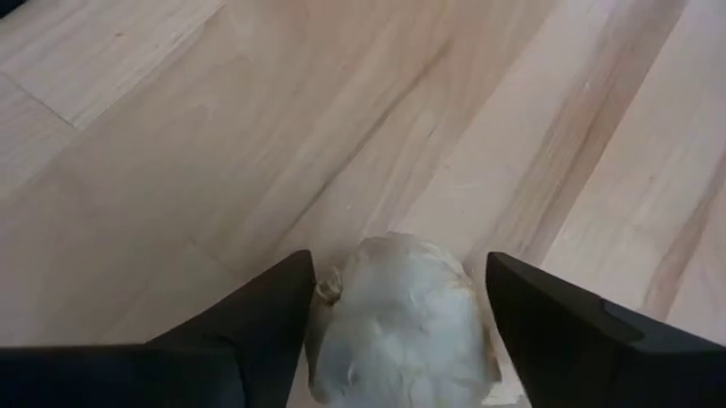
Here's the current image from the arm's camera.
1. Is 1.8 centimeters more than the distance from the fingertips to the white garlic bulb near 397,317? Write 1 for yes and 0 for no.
0
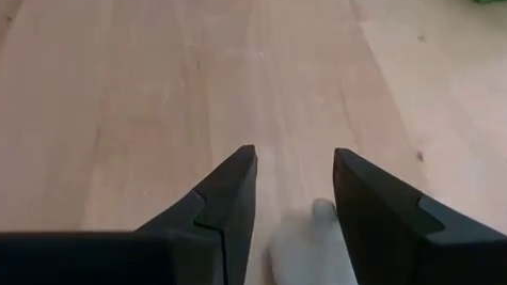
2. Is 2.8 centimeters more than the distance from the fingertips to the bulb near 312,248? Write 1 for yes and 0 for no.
0
